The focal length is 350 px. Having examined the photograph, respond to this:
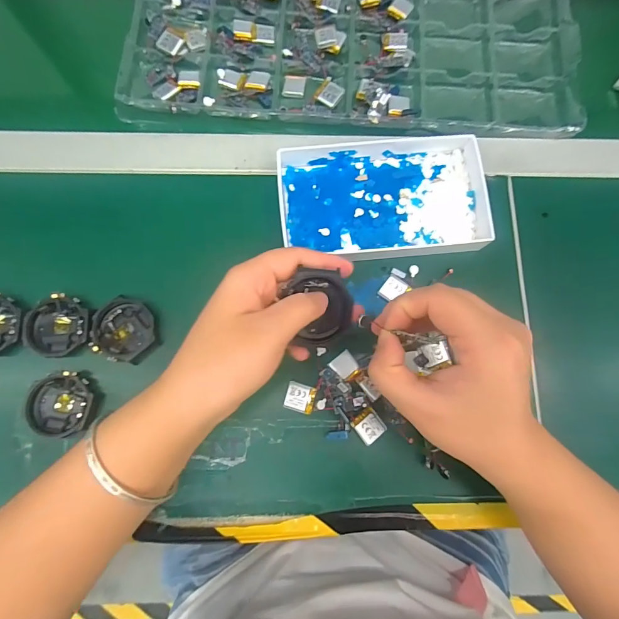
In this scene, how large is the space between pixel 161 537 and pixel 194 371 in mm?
165

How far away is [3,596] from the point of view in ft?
0.59

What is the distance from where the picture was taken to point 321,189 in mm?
318

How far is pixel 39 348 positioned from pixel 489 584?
495 mm

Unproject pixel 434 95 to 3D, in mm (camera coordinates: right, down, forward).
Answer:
(123, -211, 348)

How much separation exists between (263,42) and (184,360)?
0.34 meters

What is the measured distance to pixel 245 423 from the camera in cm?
28.4

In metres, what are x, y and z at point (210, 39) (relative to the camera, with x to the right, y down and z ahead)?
(-0.098, -0.267, 0.348)

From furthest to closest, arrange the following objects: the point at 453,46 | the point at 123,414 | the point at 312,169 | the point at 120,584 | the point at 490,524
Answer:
the point at 120,584 > the point at 453,46 > the point at 312,169 > the point at 490,524 > the point at 123,414

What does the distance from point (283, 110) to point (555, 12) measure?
0.31 meters

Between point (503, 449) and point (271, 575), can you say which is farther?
point (271, 575)

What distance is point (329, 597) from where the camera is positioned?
0.29m

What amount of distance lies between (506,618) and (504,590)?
0.03 m

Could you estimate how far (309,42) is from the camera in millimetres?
356

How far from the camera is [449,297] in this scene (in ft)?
0.59

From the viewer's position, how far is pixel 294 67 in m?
0.35

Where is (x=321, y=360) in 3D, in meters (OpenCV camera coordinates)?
(0.010, 0.042, 0.293)

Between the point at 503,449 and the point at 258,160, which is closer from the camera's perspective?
the point at 503,449

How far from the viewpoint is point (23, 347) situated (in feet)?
0.94

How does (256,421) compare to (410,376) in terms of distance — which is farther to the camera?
(256,421)

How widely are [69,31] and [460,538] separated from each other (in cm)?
104.1

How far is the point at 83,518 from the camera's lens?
0.20 metres

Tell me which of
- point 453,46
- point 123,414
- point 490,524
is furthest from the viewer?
point 453,46
